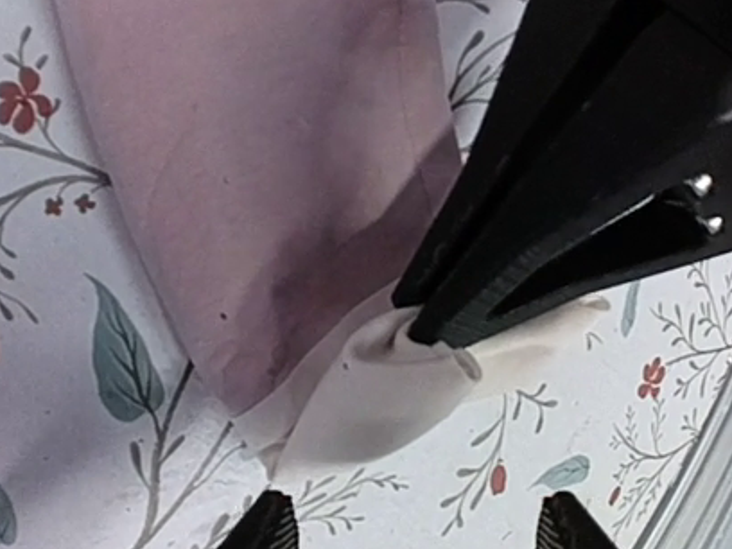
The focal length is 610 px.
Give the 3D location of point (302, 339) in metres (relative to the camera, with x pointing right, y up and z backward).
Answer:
(-0.015, -0.015, -0.141)

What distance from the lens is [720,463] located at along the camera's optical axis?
0.268 meters

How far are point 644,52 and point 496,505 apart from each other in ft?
0.492

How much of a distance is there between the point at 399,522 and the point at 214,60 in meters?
0.131

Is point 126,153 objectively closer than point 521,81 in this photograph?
No

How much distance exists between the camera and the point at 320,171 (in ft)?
0.462

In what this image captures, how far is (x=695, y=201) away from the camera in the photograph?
3.84 inches

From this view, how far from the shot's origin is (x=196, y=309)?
0.429 ft

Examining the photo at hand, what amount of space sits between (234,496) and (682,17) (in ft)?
0.446

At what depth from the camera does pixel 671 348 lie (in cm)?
23.2

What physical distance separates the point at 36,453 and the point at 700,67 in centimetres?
14.2

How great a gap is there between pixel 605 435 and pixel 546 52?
163 mm

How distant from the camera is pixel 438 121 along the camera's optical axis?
155 mm

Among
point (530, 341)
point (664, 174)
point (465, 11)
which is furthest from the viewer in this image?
point (465, 11)

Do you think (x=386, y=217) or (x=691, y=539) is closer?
(x=386, y=217)

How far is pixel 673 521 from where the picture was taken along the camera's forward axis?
0.812ft

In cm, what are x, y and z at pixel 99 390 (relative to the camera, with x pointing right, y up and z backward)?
(-5.7, -2.6, -12.2)

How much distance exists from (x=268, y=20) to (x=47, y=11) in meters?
0.050

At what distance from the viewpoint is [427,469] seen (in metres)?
0.169

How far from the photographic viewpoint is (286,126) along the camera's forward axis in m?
0.136

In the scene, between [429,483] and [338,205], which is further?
[429,483]

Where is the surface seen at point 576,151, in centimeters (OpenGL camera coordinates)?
(3.3, 1.9, -9.1)

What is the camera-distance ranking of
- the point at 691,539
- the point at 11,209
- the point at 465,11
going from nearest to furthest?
1. the point at 11,209
2. the point at 465,11
3. the point at 691,539
